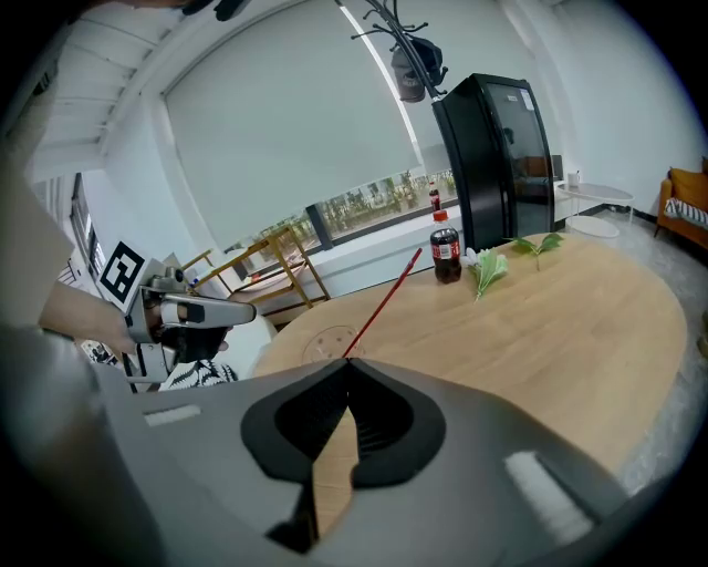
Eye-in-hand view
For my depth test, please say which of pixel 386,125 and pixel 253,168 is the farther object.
pixel 253,168
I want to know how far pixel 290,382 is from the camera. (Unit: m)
0.070 metres
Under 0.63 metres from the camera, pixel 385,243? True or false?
false
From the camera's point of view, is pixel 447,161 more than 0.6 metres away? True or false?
true
